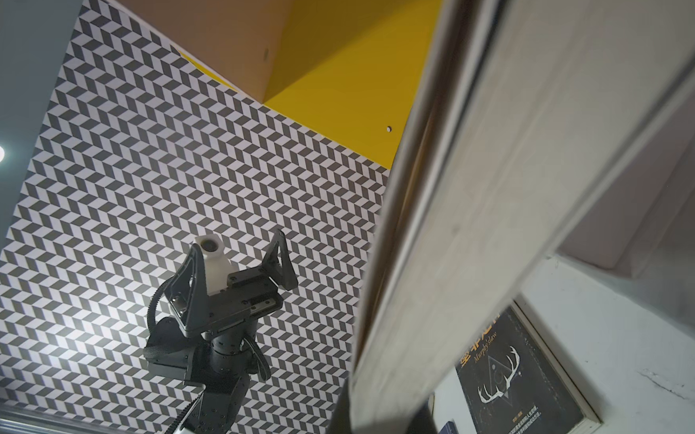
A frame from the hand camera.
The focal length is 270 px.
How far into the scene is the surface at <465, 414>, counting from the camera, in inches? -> The camera is 14.0 inches from the surface at <465, 414>.
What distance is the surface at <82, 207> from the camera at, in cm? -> Close to 59.9 centimeters.
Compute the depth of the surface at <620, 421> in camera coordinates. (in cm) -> Roughly 21.2 centimeters.
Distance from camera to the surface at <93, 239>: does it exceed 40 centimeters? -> yes
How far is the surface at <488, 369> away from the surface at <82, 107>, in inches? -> The distance is about 34.9 inches.
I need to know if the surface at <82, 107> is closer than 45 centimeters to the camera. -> no
